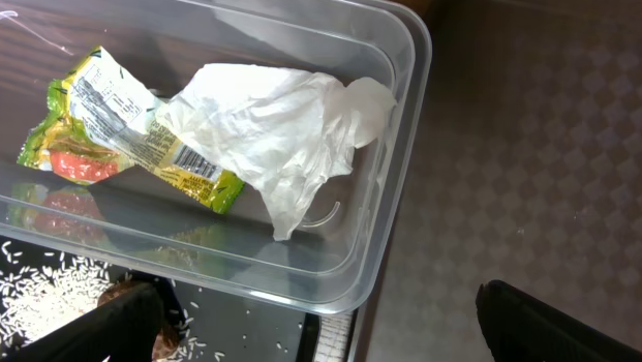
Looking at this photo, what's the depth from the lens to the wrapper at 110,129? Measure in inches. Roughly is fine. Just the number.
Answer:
8
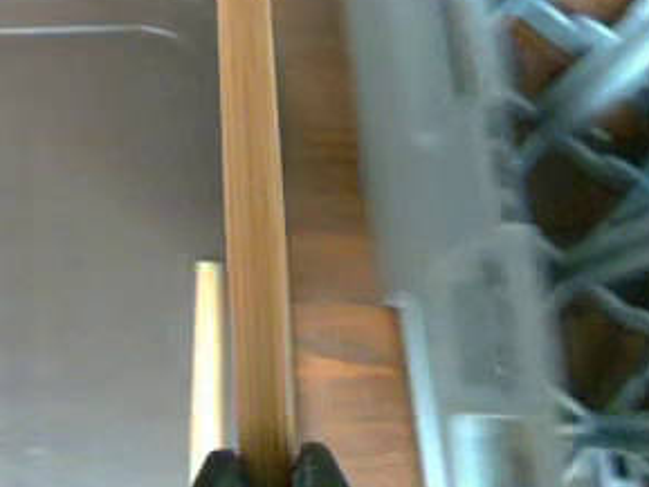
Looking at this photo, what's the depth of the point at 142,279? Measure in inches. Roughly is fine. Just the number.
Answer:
10
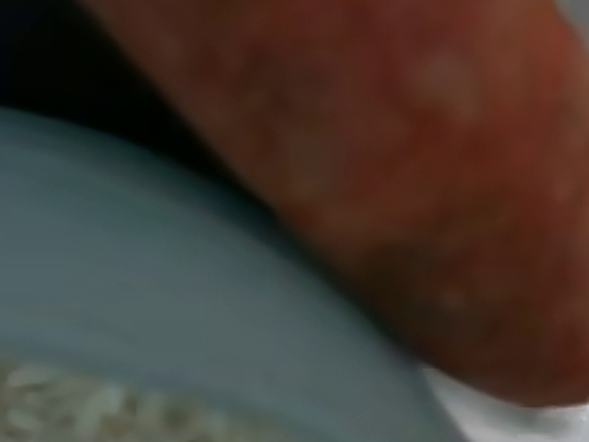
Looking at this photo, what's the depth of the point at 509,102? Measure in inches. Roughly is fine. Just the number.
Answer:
2
